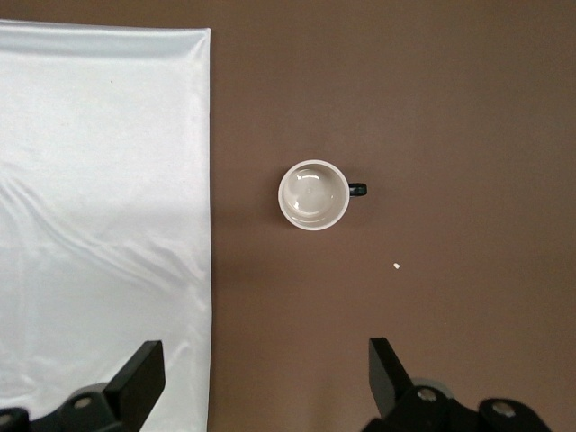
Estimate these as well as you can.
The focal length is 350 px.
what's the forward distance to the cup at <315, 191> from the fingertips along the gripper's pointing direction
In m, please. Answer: 0.382 m
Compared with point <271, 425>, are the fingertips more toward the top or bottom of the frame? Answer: top
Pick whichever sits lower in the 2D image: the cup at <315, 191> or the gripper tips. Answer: the gripper tips
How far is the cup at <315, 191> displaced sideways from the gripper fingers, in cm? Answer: right: 5.3 cm
